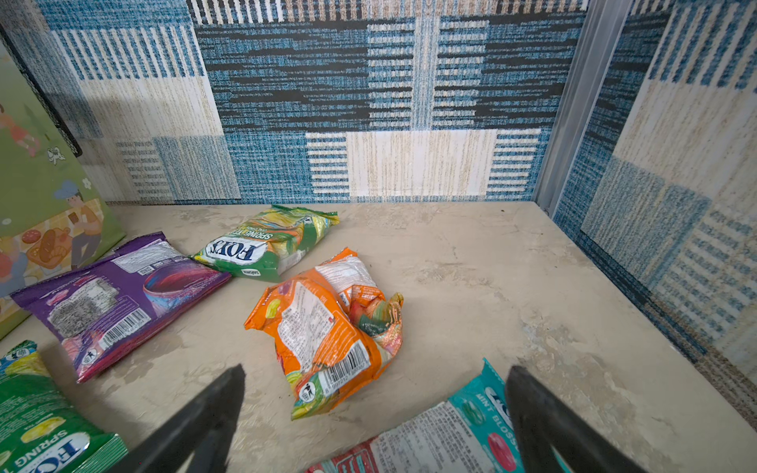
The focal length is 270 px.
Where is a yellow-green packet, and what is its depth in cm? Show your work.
Location: (266, 245)
Opposite edges: (226, 272), (329, 212)
Size in the image = sqrt((329 - 226)^2 + (272 - 212)^2) = 119 px
Actual size ≈ 14.3 cm
Depth = focal length * actual size / size in the image = 270 * 14.3 / 119 = 32.4 cm
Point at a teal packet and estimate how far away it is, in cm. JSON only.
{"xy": [462, 426], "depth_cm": 16.4}
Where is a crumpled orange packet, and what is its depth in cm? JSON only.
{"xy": [327, 327], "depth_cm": 19.4}
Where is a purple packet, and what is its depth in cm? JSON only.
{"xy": [118, 295], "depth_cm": 26.3}
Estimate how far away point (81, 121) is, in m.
0.45
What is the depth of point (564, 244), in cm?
35.8
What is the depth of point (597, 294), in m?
0.29
